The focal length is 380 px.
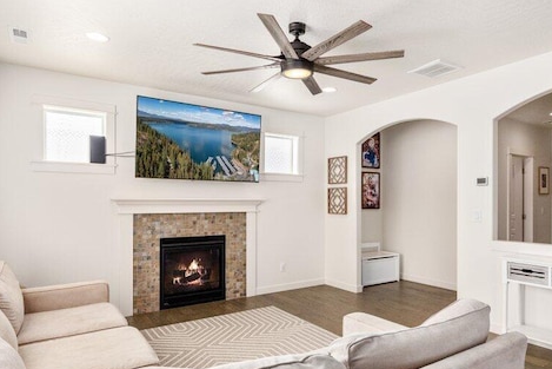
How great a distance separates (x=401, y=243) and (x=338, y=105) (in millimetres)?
2713

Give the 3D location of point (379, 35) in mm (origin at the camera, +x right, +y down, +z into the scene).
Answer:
(861, -1220, 3170)

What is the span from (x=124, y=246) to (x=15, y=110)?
179 centimetres

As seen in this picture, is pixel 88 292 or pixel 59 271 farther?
pixel 59 271

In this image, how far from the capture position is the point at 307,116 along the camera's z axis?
6120 millimetres

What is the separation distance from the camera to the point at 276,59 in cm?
292

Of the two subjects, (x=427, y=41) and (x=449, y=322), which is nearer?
(x=449, y=322)

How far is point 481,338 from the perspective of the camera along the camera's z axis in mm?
1512

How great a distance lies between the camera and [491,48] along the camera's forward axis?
3398 mm

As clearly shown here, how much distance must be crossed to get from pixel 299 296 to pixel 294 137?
7.91 feet

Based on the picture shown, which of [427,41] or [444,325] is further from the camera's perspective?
[427,41]

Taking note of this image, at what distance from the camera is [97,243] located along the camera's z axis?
446 centimetres

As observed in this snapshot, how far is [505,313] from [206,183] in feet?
12.4

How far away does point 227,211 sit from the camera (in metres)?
5.30

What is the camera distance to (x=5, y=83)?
4108mm

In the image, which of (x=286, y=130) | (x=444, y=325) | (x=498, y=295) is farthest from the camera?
(x=286, y=130)

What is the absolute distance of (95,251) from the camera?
14.6 ft

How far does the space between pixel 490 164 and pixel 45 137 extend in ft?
15.6

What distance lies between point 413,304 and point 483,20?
3.44 meters

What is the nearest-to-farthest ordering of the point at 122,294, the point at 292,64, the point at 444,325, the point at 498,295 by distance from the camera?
the point at 444,325 < the point at 292,64 < the point at 498,295 < the point at 122,294

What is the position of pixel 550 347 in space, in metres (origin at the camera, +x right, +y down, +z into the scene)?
(2.53, 1.50, 3.30)

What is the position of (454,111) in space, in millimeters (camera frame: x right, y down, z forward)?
(2058, -834, 4311)

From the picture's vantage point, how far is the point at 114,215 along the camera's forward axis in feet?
15.0
